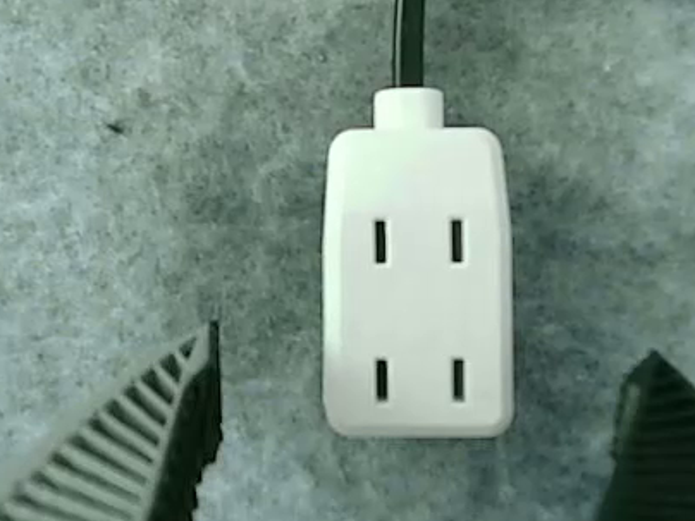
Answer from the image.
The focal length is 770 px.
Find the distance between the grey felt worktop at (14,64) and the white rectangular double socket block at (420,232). approximately 0.083 m
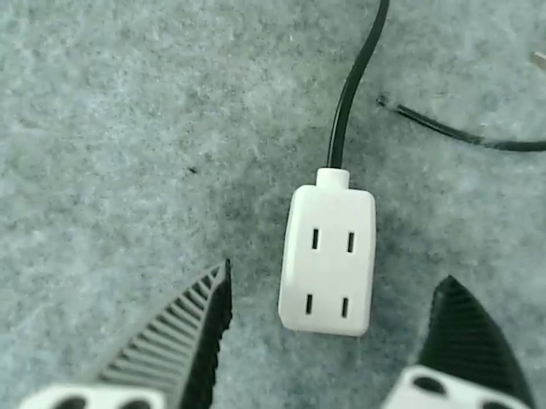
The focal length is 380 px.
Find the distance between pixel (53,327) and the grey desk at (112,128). approximately 0.079 m
